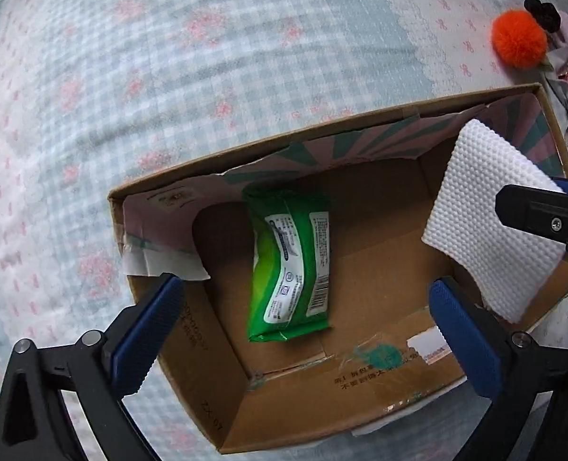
What's the camera depth reading for pixel x=350, y=58, in centimetres? Say it as you would aloud.
Twenty-three centimetres.
Is the open cardboard box near x=321, y=405 more remote from the camera than the cloth near x=492, y=230? (yes/no)
Yes.
Which is nearer in depth, the green wipes pack near x=290, y=266 or pixel x=374, y=329?
The green wipes pack near x=290, y=266.
Which object, pixel x=261, y=435 or pixel x=292, y=373, has more distance to the camera?
Pixel x=292, y=373.
Checking: how far is pixel x=235, y=375 from my camera right now, in centimetres? Say it as you would aloud.
Twenty-one centimetres.
How far from the camera would you say pixel x=205, y=221 is, in centimetres? Say it as you would aloud.
Twenty-three centimetres.
